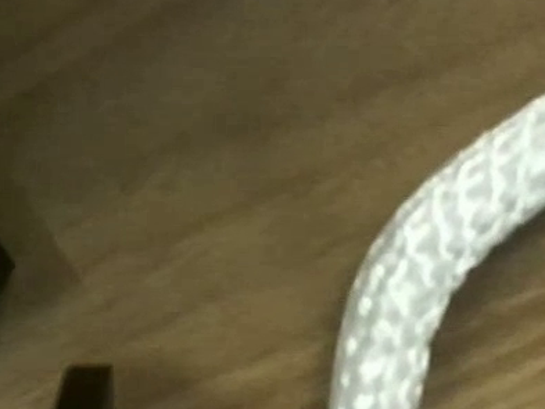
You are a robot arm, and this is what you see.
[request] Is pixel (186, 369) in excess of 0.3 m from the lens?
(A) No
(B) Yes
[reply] A
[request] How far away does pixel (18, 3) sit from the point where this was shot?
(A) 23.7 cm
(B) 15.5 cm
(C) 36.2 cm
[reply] B
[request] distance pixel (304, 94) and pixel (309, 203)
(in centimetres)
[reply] 1.7 cm
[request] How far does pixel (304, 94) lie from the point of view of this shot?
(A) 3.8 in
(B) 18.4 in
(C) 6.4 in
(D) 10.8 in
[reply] C
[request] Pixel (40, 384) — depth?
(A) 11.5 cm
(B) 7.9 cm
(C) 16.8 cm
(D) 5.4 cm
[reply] C
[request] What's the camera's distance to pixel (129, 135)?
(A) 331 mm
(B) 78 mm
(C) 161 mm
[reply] C
